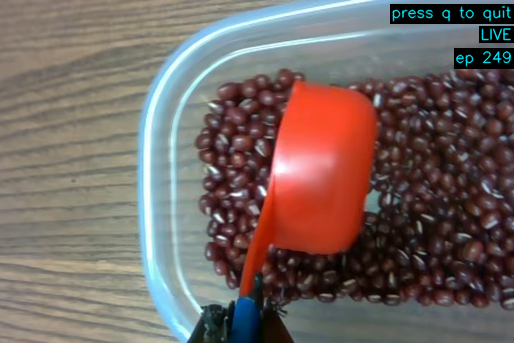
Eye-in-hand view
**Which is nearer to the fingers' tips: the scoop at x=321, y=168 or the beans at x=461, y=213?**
scoop

